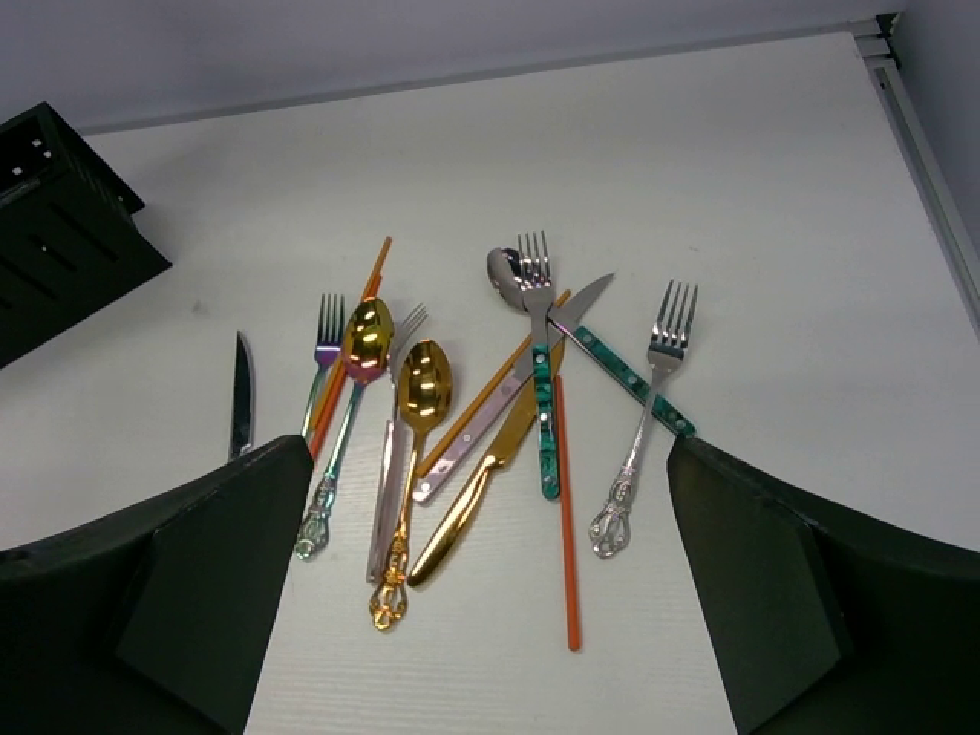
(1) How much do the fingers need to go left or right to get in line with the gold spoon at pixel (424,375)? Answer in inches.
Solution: Left: 1.8 in
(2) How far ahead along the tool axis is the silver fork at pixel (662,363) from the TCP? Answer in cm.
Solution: 20.3 cm
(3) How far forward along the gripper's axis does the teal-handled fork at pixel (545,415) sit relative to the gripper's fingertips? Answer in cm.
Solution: 17.1 cm
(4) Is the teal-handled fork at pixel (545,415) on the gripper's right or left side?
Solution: Right
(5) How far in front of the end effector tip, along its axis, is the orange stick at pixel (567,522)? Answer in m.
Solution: 0.100 m
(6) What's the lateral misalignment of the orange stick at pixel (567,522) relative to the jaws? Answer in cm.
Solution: Right: 5.4 cm
